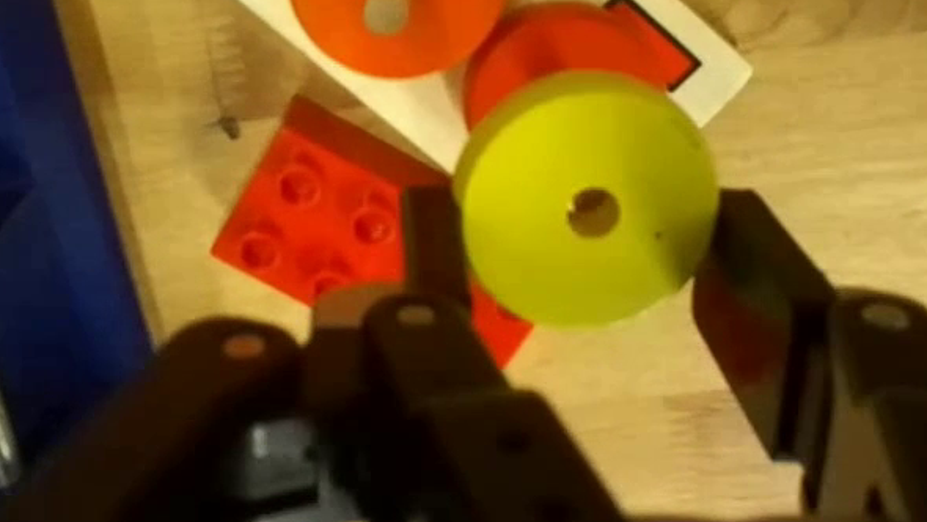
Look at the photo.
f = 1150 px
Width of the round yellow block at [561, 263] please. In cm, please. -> 3.5 cm, roughly.
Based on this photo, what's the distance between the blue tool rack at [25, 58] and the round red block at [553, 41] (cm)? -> They're about 9.6 cm apart.
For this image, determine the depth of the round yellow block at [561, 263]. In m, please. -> 0.160 m.
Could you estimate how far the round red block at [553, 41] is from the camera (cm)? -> Maybe 20.5 cm.
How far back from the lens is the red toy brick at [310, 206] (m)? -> 0.223 m, roughly.
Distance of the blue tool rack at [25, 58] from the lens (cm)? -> 21.2 cm, roughly.
